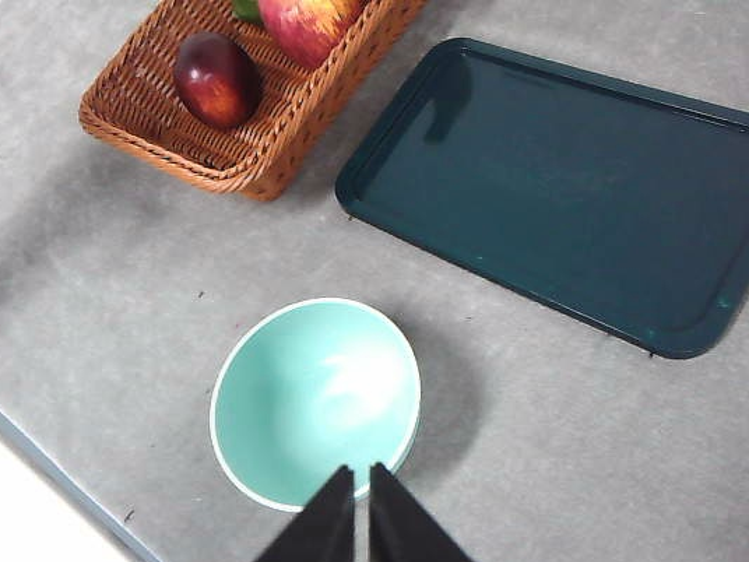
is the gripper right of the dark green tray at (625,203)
No
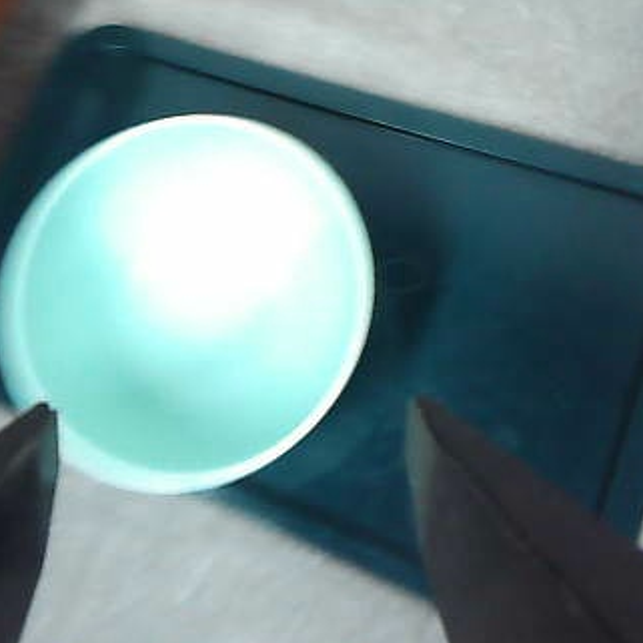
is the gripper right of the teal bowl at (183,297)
Yes
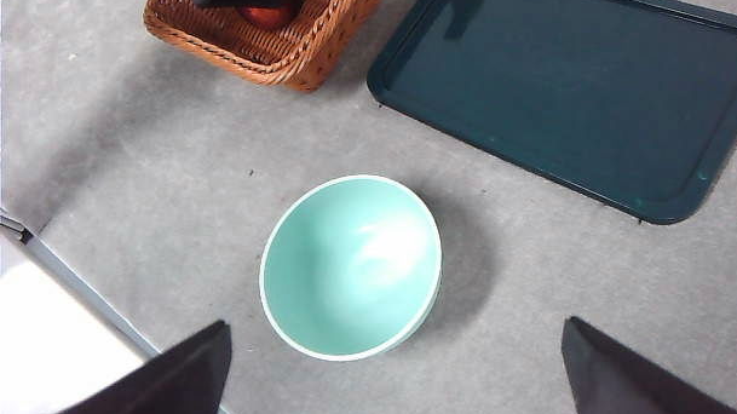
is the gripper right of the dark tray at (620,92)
No
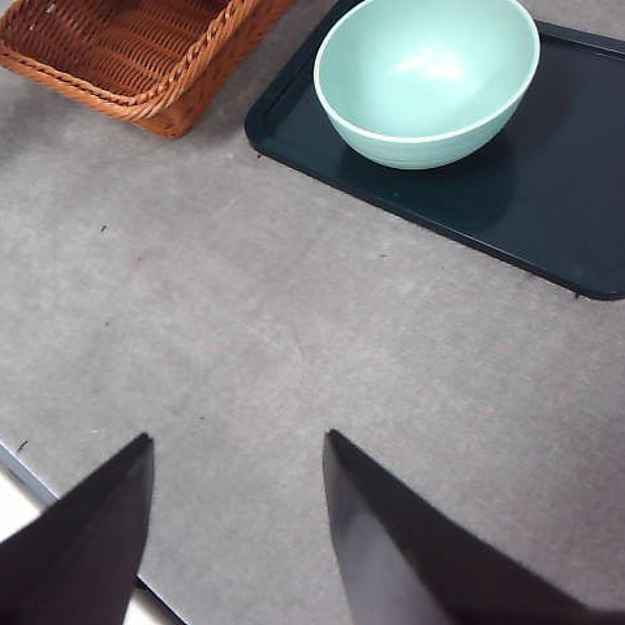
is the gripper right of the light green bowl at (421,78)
No
